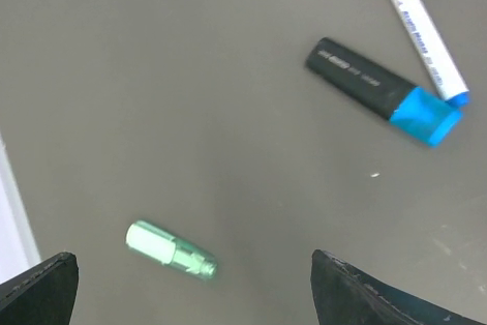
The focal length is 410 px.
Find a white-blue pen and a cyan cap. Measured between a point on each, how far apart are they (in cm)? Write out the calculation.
White-blue pen: at (451, 88), depth: about 24.8 cm
Cyan cap: at (422, 115), depth: about 24.8 cm
Offset across the image: about 2.5 cm
Depth offset = 24.8 - 24.8 = 0.0 cm
Total distance = sqrt(offset across the image^2 + depth offset^2) = sqrt(2.5^2 + 0.0^2) = 2.5 cm
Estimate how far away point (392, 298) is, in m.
0.096
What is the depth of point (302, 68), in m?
0.300
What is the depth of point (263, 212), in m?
0.313
